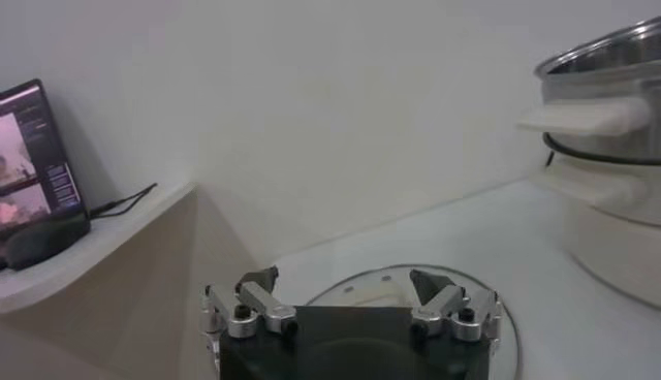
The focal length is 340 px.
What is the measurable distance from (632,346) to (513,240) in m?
0.196

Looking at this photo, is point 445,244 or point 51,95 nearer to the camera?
point 445,244

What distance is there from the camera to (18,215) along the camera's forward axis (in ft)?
1.991

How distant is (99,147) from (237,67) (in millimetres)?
307

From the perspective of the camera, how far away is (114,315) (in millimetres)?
749

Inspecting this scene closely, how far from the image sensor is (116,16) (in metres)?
0.558

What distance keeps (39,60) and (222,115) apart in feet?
1.079

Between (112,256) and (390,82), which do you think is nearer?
(390,82)

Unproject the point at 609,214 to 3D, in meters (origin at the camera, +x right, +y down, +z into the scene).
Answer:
(0.252, 0.021, 0.305)

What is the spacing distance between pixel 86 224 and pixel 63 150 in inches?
7.65

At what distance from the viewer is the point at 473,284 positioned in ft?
1.363

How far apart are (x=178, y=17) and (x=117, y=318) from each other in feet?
2.117

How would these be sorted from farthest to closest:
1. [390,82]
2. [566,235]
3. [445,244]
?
[390,82] > [445,244] > [566,235]

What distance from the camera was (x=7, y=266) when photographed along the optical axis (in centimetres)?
45.6

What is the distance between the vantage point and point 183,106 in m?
0.601

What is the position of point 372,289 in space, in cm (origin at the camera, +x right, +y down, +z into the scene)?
(5.4, 13.2, 45.8)

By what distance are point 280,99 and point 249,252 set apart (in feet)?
1.020

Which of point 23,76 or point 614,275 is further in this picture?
point 23,76

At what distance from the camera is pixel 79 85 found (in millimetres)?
597

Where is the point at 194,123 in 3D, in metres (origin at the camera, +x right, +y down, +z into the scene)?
(-0.247, -0.122, 0.609)

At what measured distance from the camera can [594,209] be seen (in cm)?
32.2

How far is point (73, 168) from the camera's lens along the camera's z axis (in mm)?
646

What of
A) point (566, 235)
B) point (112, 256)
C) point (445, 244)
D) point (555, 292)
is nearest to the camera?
point (555, 292)
